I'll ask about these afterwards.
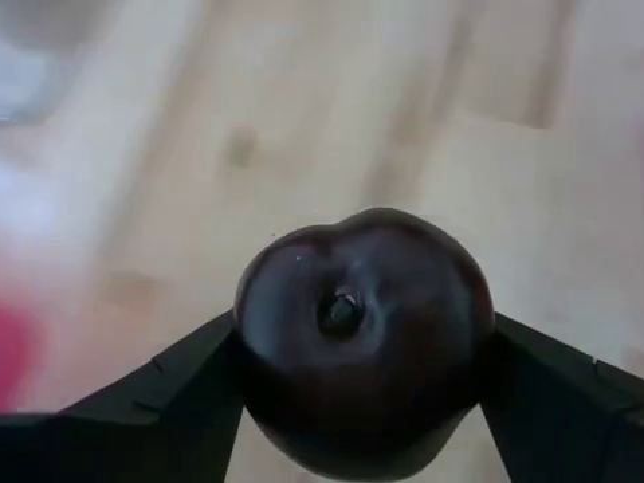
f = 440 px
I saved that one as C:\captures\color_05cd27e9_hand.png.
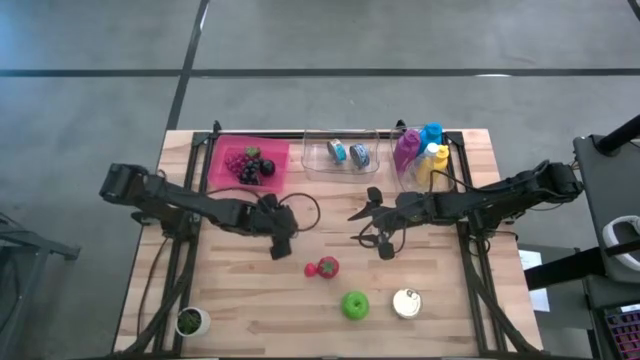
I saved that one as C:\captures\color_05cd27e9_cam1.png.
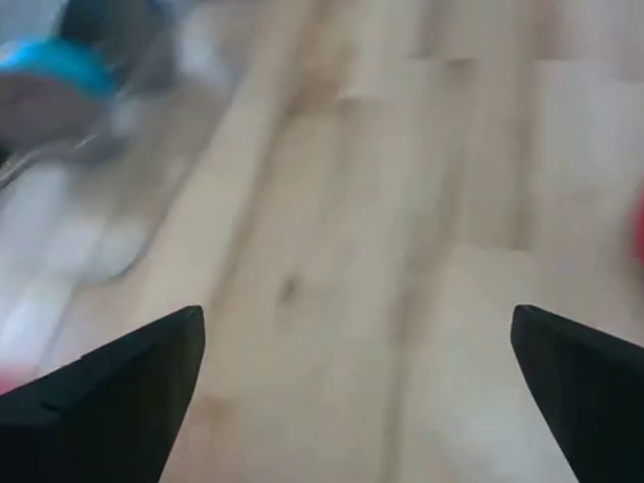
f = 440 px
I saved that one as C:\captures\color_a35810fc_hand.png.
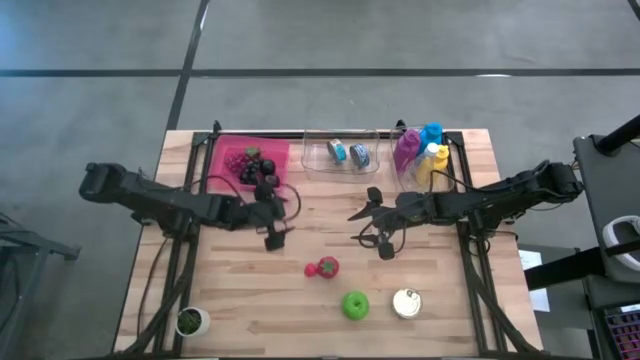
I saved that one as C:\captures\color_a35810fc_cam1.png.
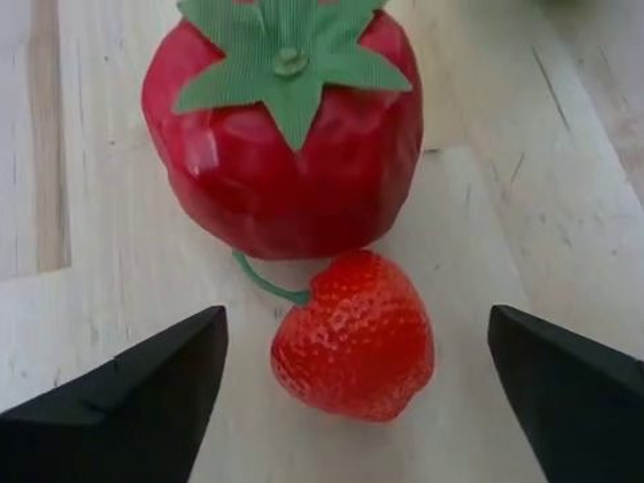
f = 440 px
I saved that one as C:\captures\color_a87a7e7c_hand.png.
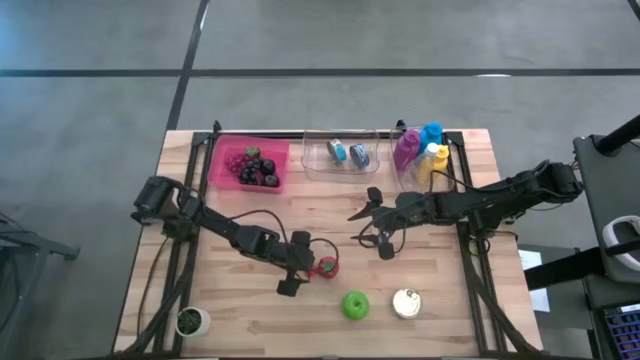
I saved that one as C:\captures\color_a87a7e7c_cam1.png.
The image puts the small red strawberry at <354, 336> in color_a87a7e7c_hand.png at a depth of 93 mm.
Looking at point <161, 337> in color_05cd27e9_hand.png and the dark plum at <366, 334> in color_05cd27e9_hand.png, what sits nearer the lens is the dark plum at <366, 334> in color_05cd27e9_hand.png.
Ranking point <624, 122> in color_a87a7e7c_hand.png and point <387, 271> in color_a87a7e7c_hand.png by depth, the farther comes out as point <624, 122> in color_a87a7e7c_hand.png.
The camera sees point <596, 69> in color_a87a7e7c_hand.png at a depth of 153 mm.
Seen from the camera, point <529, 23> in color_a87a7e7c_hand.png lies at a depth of 160 mm.
